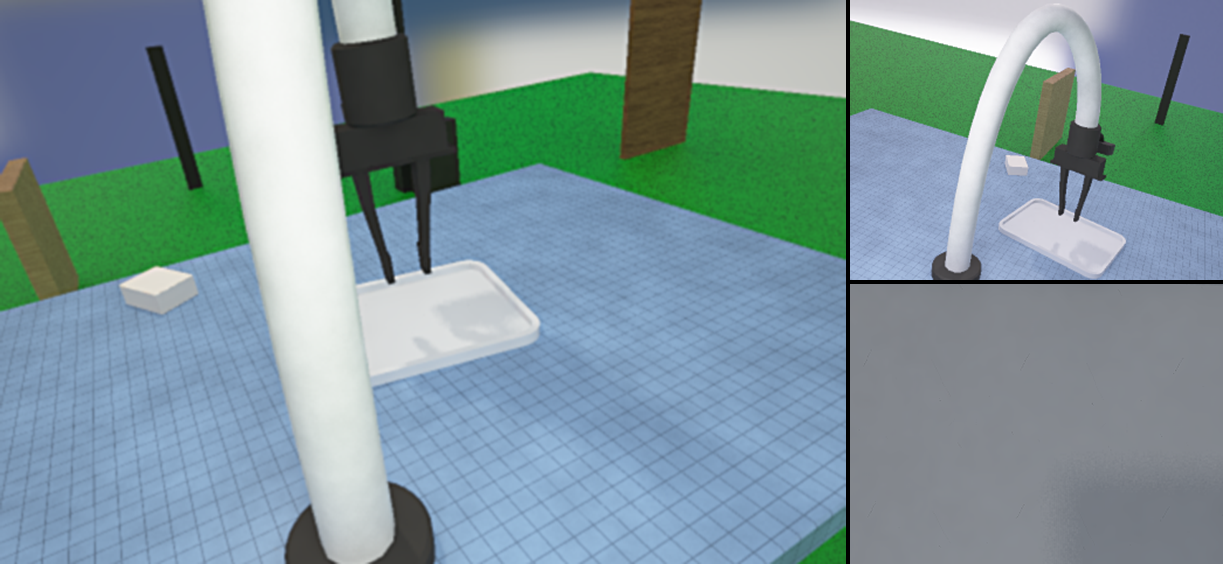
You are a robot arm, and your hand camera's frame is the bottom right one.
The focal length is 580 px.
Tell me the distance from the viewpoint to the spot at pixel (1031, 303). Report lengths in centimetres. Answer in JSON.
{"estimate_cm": 18.7}
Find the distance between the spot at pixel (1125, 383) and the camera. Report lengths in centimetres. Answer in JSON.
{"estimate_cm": 19.3}
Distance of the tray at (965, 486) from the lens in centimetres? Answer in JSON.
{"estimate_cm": 19.4}
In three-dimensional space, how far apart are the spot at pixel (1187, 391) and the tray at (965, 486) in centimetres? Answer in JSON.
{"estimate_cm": 8.0}
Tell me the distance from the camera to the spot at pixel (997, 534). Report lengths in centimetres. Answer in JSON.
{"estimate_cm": 19.7}
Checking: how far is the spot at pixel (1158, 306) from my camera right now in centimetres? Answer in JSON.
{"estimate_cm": 19.0}
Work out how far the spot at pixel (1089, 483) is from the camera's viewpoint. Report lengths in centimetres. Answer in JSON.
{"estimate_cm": 19.7}
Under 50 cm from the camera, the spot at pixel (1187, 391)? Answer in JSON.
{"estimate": true}
